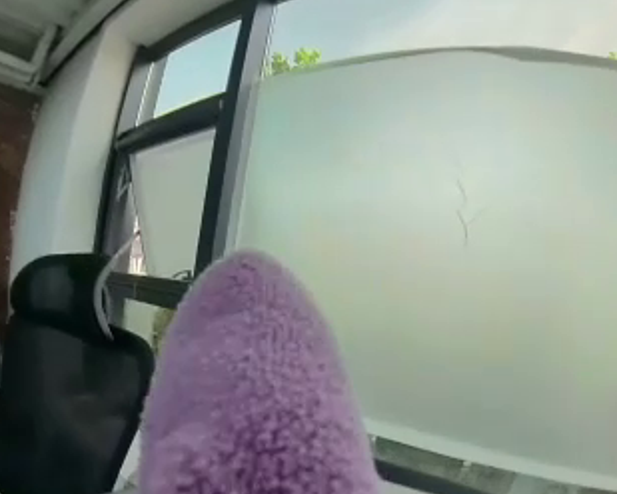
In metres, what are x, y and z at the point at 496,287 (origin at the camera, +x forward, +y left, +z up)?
(0.781, -0.522, -0.090)

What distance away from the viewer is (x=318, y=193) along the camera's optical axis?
1073 mm

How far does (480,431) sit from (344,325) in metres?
0.518

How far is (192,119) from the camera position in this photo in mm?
1348

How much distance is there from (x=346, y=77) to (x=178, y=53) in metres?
1.235

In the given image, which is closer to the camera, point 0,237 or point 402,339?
point 402,339

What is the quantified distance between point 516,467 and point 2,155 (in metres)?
3.538

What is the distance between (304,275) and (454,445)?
719mm

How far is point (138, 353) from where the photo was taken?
0.438 meters

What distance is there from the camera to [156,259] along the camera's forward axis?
4.851ft

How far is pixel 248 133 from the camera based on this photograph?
3.977 feet

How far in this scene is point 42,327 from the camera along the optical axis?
1.479ft

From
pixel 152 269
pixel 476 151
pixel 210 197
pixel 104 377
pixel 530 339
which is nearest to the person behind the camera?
pixel 104 377

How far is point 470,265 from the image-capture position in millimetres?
824

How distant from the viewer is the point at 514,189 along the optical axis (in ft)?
2.658

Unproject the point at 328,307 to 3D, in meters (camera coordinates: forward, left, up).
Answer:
(0.978, -0.068, -0.195)

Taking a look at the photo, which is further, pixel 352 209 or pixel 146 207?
pixel 146 207

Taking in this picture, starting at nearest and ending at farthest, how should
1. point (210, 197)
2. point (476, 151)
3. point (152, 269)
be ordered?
point (476, 151)
point (210, 197)
point (152, 269)

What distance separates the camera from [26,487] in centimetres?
32.1

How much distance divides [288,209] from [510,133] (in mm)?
755

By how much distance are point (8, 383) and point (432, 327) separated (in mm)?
1113

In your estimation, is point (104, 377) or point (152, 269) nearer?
point (104, 377)

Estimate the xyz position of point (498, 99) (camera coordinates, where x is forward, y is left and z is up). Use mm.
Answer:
(868, -586, 475)
